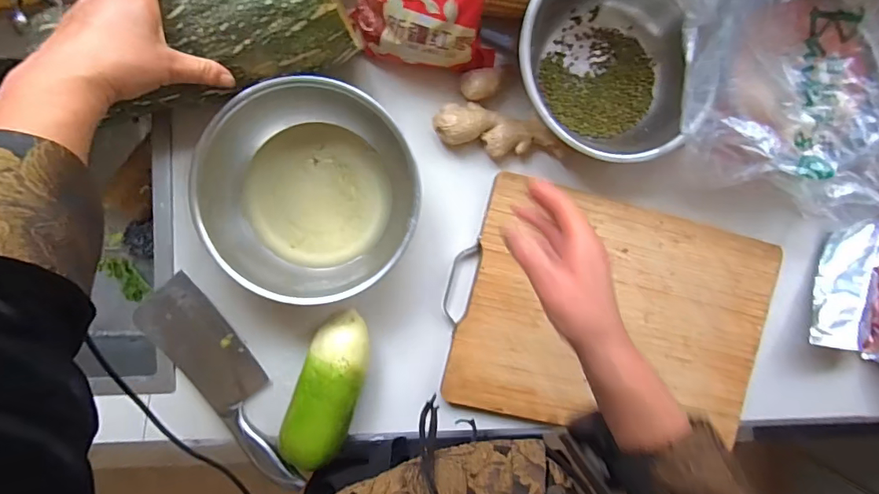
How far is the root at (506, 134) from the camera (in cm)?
55.2
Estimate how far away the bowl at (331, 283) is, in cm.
50.4
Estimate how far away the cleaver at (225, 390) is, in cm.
53.6
